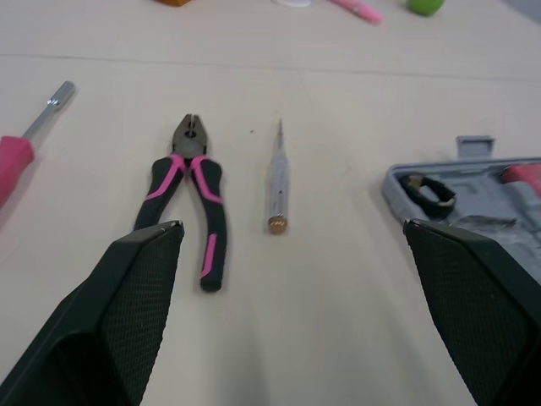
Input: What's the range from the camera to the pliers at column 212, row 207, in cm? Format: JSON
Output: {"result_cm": 21.2}
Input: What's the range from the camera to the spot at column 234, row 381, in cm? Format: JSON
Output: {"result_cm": 16.3}
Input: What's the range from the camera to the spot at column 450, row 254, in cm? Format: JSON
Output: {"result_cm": 7.9}
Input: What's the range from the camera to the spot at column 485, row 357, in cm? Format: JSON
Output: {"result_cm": 6.6}
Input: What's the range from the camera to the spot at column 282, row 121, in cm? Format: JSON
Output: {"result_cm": 31.4}
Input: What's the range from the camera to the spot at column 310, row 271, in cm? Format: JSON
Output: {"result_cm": 21.1}
